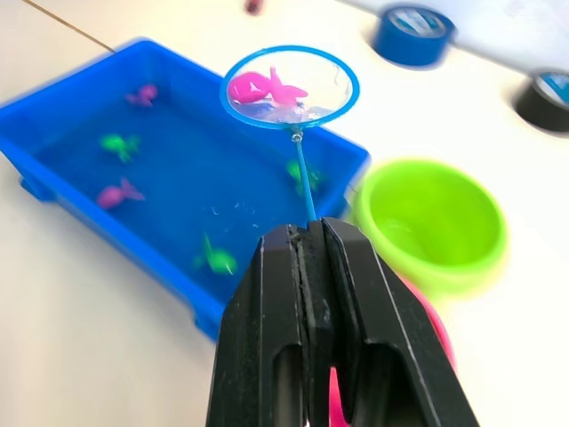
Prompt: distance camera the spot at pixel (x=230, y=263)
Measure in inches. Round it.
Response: 12 in

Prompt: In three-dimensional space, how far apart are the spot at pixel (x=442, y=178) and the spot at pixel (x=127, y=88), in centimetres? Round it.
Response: 33 cm

